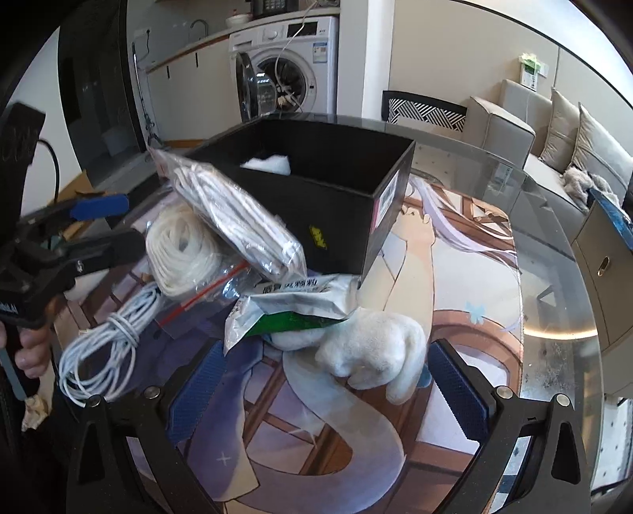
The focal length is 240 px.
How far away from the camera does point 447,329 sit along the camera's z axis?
147 mm

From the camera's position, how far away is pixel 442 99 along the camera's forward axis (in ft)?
3.569

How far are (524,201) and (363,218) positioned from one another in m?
0.394

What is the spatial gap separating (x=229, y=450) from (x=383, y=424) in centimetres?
8.6

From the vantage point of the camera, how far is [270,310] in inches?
4.48

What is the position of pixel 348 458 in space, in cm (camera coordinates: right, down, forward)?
(1.0, 9.6, 9.8)

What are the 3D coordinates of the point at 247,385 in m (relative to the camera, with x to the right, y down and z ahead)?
(-0.047, 0.064, 0.124)

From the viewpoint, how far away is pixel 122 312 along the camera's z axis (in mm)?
124

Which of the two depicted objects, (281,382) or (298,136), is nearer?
(281,382)

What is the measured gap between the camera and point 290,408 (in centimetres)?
11.7

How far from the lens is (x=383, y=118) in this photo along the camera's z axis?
4.290ft

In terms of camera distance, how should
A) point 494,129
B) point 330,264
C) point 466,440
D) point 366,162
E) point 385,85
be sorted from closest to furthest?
point 466,440, point 330,264, point 366,162, point 494,129, point 385,85

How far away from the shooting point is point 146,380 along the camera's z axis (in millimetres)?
117

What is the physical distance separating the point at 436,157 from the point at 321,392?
1.605ft

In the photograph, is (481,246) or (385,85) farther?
(385,85)

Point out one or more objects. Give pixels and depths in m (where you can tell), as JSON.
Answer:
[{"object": "bench", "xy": [553, 277]}, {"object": "white plush toy", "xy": [368, 352], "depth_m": 0.098}]

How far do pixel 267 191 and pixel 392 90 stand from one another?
1557mm

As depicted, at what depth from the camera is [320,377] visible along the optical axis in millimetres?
129
